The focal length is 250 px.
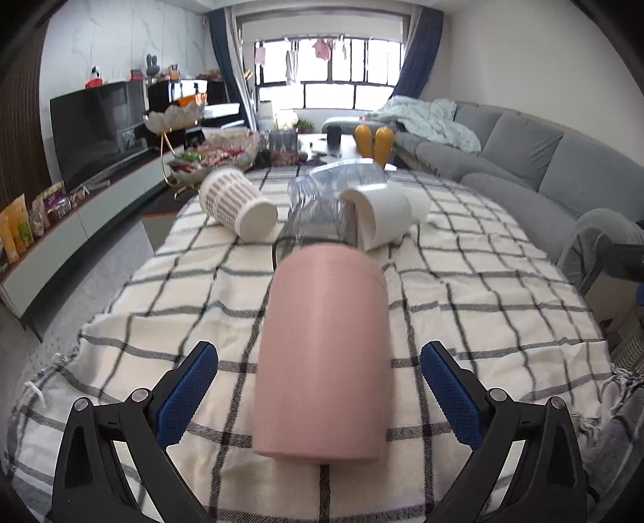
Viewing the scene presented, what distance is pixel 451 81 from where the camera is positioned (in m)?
2.19

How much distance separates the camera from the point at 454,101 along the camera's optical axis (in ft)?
6.44

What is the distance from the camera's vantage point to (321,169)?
11.41 inches

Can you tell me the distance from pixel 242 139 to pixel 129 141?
1755 millimetres

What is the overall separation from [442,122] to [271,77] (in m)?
3.42

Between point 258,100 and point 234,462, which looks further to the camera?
point 258,100

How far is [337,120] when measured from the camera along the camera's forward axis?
2.30m

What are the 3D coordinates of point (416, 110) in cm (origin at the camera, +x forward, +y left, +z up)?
(201.0, -100.4, 168.5)

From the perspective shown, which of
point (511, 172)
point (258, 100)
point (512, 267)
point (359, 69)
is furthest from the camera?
point (258, 100)

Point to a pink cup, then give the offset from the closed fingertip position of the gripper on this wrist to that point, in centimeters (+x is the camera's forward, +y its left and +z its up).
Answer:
(324, 354), offset (-3.2, -0.2, 0.1)

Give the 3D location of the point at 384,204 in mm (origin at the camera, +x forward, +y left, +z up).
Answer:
(233, -65, 68)

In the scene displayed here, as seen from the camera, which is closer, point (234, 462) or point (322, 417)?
point (322, 417)

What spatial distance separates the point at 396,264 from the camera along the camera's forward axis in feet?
0.81

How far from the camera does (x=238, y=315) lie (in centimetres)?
19.3

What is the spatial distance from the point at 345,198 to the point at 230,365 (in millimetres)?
192

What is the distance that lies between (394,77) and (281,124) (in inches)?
91.72

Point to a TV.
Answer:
(96, 129)

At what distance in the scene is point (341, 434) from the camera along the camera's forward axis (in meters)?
0.08

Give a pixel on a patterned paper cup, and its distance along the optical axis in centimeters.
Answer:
(237, 205), 25.1 centimeters

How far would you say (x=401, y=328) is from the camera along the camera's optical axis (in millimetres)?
183
